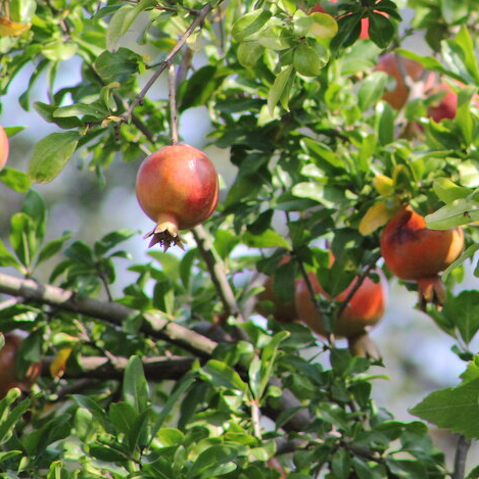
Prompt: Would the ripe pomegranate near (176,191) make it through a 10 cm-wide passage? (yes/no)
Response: yes

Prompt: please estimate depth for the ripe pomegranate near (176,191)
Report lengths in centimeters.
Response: about 146 cm

